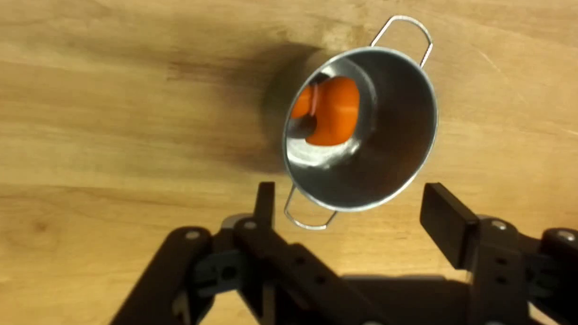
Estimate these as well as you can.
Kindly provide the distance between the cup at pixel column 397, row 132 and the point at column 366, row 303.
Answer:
Approx. 17.5 centimeters
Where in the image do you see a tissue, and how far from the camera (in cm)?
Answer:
I can't see the tissue here.
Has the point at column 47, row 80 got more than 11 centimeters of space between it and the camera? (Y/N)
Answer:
Y
